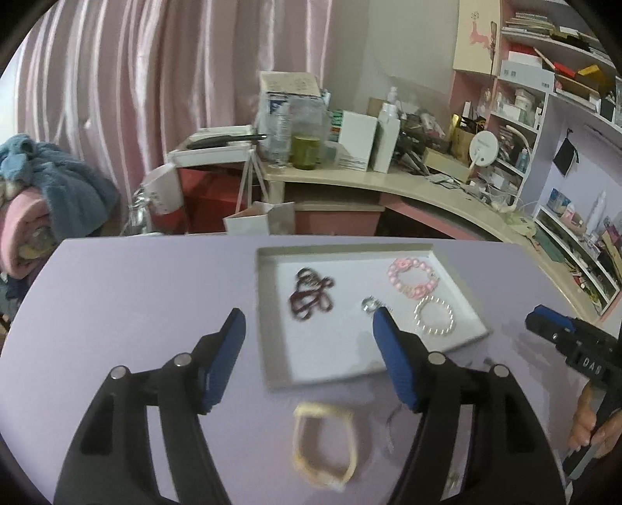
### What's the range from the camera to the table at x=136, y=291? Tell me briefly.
From where the picture was taken, the table at x=136, y=291 is about 261 millimeters away.

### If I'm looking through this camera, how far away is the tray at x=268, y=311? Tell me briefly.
The camera is separated from the tray at x=268, y=311 by 271 millimeters.

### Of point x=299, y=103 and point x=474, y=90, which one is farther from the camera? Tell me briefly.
Of point x=474, y=90 and point x=299, y=103, the one farther from the camera is point x=474, y=90.

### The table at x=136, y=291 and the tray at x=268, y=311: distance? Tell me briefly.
As the crow flies, the table at x=136, y=291 to the tray at x=268, y=311 is 190 millimeters.

